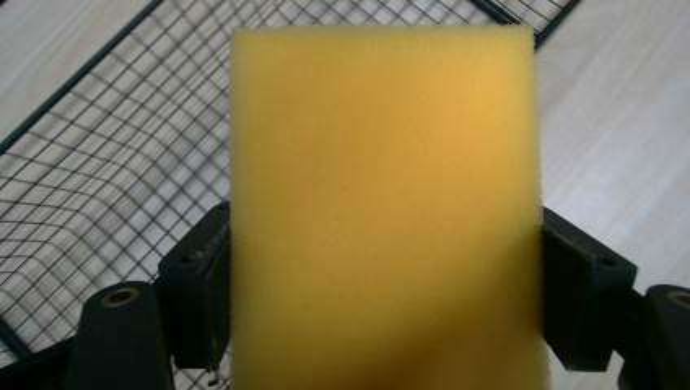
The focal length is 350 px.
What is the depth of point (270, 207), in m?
0.068
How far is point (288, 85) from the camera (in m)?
0.066
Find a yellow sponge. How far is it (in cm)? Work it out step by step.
Position in the image: (383, 212)
Opposite edges: (231, 208), (541, 208)
Size in pixels = 541 - 231 = 310 px
Real size ~ 6.3 cm
Distance from the camera = focal length * real size / size in pixels = 350 * 6.3 / 310 = 7.1 cm
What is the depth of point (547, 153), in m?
0.223
